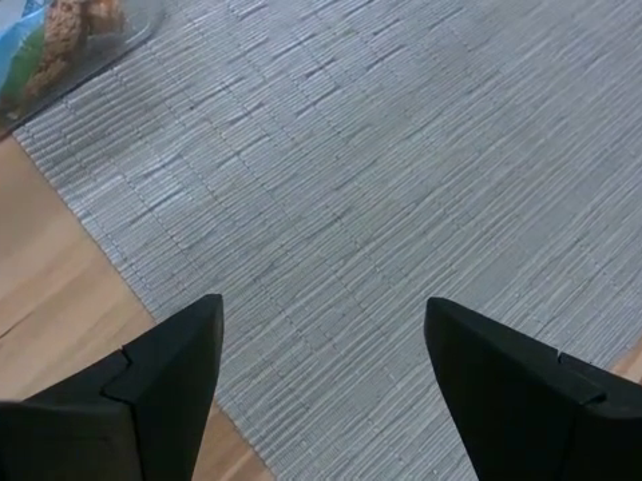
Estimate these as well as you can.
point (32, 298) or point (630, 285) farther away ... point (630, 285)
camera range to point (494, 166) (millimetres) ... 286
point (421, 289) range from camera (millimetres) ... 257
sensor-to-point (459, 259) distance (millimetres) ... 266
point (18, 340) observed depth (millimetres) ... 209
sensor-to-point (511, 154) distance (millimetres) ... 291
